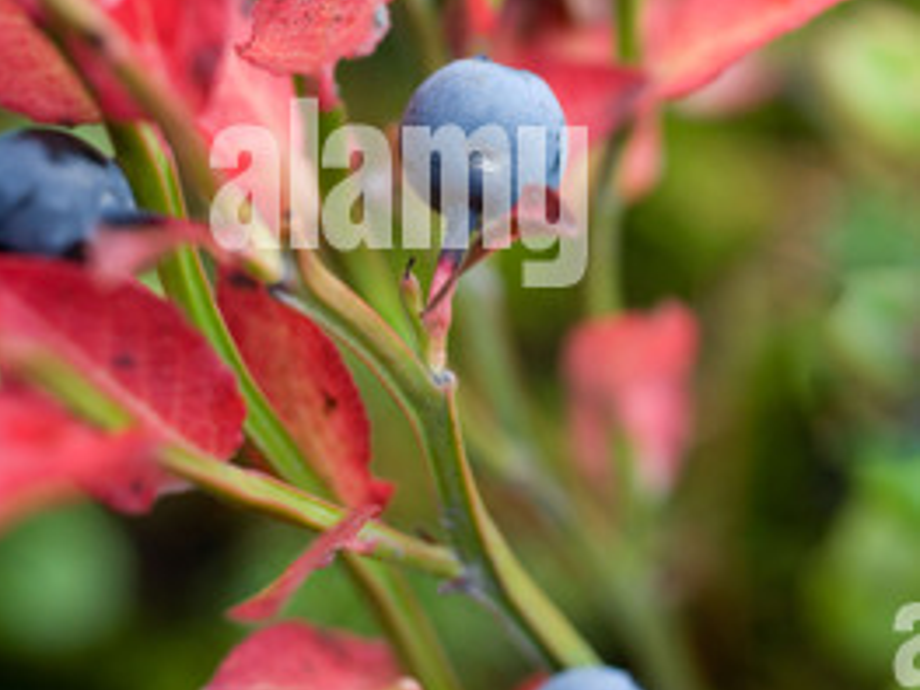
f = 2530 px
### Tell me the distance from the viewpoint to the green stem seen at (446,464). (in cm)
11.1 cm.

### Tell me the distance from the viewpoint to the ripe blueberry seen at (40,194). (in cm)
10.3 cm.

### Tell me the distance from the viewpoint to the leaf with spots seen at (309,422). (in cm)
11.6 cm.

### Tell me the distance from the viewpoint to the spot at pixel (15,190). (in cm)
10.3 cm.

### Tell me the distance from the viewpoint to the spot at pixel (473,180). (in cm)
10.8 cm.

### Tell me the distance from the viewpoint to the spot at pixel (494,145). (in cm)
10.8 cm.

